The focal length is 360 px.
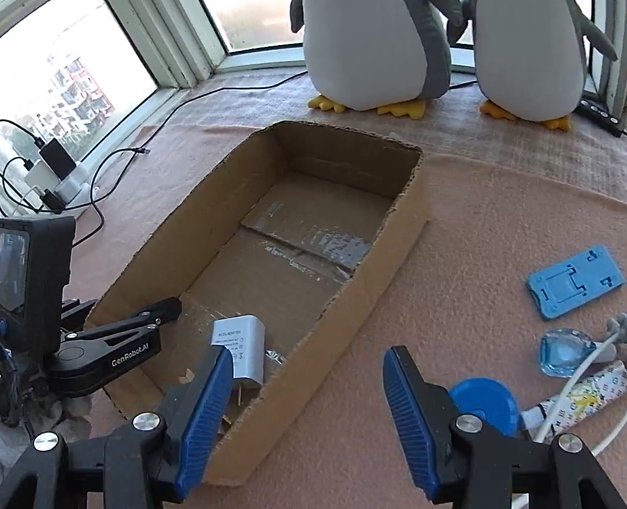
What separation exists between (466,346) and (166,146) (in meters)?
0.504

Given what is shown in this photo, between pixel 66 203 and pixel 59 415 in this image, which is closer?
pixel 59 415

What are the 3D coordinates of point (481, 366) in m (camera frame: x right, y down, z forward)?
(0.107, 0.071, 0.203)

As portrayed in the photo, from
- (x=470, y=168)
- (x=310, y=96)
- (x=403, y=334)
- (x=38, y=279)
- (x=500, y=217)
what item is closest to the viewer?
(x=38, y=279)

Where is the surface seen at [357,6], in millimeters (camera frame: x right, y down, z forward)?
(46, -253, 299)

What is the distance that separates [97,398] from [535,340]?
369mm

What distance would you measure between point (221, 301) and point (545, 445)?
0.264m

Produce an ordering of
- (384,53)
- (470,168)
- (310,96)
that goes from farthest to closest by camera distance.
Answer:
(310,96) > (384,53) > (470,168)

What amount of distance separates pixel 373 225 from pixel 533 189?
14.9 centimetres

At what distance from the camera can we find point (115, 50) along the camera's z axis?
0.534 meters

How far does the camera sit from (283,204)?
13.12 inches

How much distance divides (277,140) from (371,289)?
18.8cm

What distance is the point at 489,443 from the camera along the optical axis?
6.5cm

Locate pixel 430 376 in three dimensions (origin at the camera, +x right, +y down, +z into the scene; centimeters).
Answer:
(7.5, 7.8, 21.0)

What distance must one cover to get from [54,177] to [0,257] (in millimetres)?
397

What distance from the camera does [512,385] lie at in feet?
0.620

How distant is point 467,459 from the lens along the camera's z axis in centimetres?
6.5

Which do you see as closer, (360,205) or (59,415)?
(59,415)

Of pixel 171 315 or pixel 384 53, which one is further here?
pixel 384 53

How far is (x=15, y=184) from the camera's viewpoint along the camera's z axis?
418mm

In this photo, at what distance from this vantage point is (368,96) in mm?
377

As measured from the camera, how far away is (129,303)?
27.4 centimetres

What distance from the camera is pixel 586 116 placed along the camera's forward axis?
296mm
